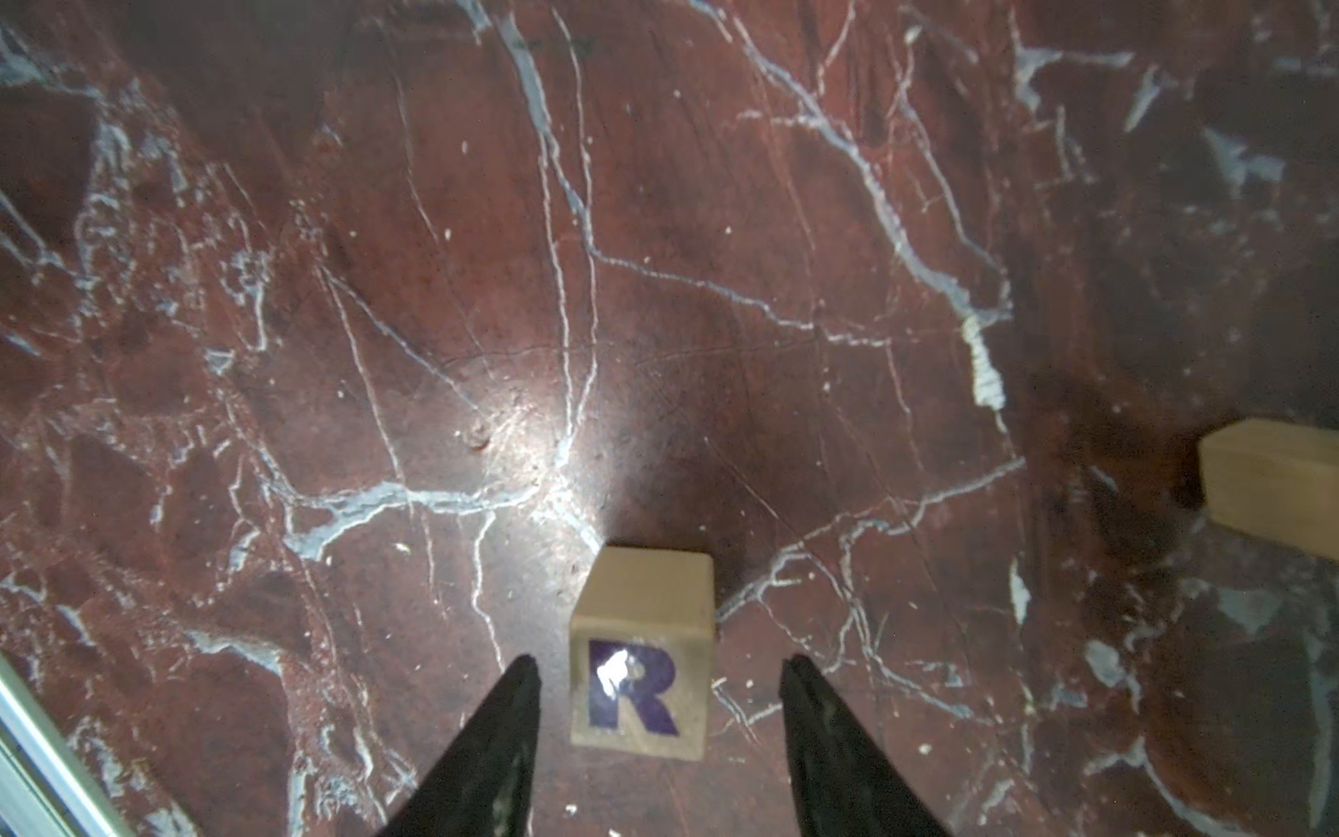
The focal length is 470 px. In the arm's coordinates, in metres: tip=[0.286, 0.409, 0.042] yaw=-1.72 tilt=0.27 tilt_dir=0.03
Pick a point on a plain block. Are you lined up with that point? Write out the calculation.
Plain block: at (644, 617)
Spot straight below the gripper: (661, 679)
Error right in the image ≈ -0.004 m
Error up in the image ≈ 0.012 m
Image right, in the arm's axes = (cos(yaw), sin(yaw)) = (cos(-1.72), sin(-1.72)) = (-0.149, -0.989)
Image up, in the arm's axes = (-sin(yaw), cos(yaw)) = (0.989, -0.149)
Move = error right × image right + error up × image up = -0.004 × (-0.149, -0.989) + 0.012 × (0.989, -0.149) = (0.012, 0.002) m
Target = tip + move = (0.286, 0.409) + (0.012, 0.002) = (0.298, 0.411) m
Length of the move = √(0.012² + 0.002²) = 0.012 m
Lined up (within 0.02 m)? 0.012 < 0.02, so yes
